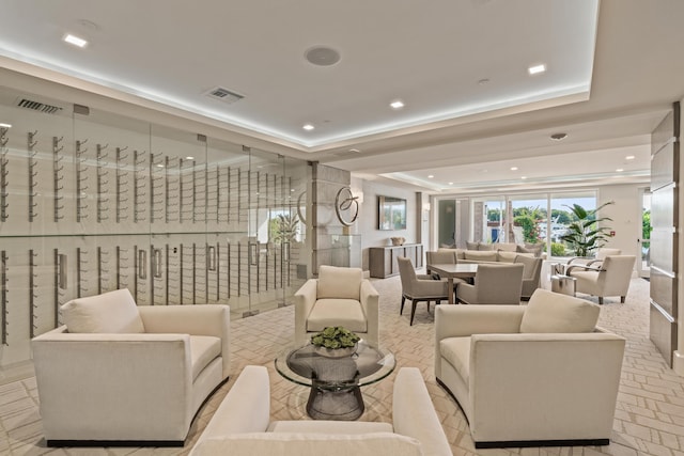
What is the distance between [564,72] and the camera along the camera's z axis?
3020mm

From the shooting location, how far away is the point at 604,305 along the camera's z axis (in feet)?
18.5

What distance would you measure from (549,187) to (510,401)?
30.8 ft

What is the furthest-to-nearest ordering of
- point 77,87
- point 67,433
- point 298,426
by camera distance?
point 77,87 → point 67,433 → point 298,426

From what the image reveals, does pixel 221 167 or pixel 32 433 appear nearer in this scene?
pixel 32 433

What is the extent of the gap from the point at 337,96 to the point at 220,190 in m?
2.33

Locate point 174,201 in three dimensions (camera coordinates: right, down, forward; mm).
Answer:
(-2193, -350, 4398)

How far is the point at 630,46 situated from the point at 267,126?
152 inches

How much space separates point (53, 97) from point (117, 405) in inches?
112

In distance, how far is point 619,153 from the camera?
6.08 meters

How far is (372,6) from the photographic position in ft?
7.12

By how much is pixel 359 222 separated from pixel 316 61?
550 centimetres

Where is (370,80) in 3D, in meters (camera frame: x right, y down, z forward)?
(0.27, -1.43, 3.25)

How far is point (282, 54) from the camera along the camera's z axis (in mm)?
2787

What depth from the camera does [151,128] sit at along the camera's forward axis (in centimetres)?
402

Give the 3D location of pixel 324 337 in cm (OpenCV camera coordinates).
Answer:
(-13, 79, 242)

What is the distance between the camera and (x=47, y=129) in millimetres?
3316

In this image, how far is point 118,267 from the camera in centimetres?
386

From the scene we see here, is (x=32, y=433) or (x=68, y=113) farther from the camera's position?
(x=68, y=113)

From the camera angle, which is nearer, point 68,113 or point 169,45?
point 169,45

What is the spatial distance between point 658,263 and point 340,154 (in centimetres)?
429

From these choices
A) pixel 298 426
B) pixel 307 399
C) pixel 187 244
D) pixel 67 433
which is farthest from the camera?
pixel 187 244

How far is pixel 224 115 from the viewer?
4.24 meters
